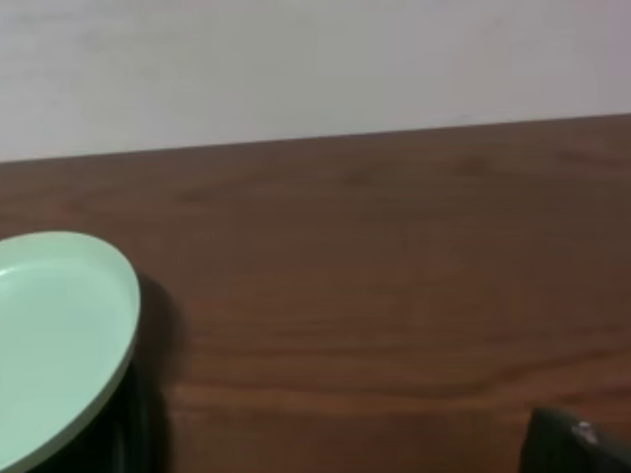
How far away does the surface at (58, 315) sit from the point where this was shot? 36.6 cm
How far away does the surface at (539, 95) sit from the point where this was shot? 61.2 cm
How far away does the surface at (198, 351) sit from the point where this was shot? 36.9 cm
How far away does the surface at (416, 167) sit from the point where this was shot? 55.9 cm
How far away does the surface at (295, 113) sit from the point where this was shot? 61.1 cm
